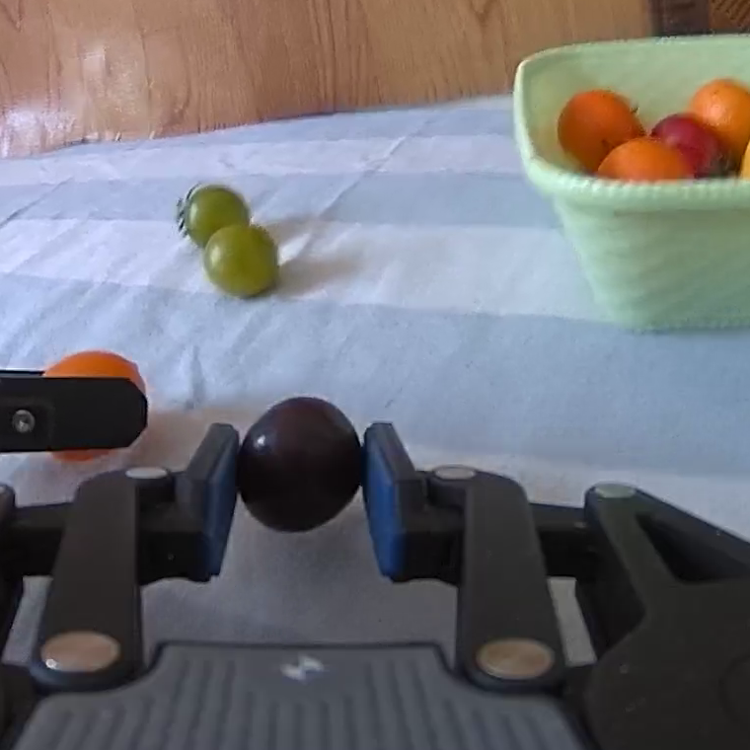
Would cropping away the left half of the photo leave the green fruit located at <240, 255> in it? no
If I flick the bowl located at <727, 251> sideways toward whichever left-or-right border of the image is farthest, does it go right or left? left
